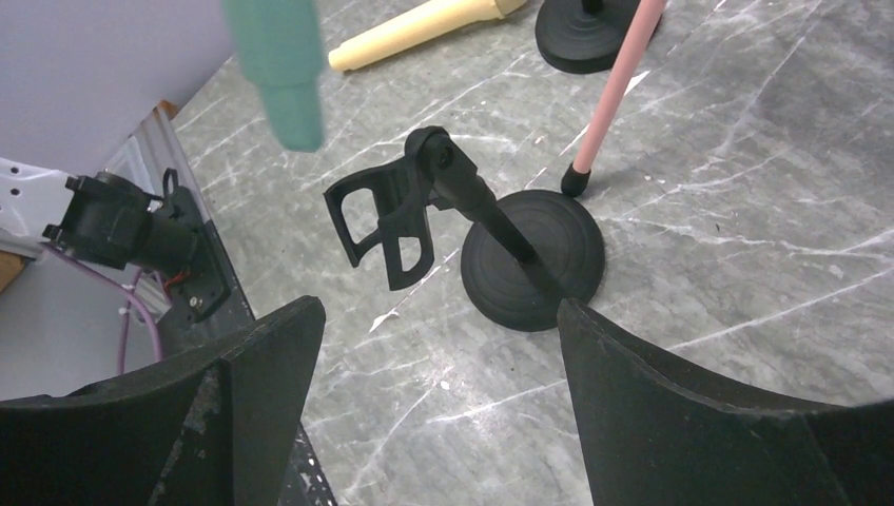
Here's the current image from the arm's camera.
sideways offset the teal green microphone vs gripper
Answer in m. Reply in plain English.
0.055 meters left, roughly.
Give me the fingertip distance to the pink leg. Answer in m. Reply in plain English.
It measures 0.218 meters.
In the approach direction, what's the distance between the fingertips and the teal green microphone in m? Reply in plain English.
0.073 meters more.
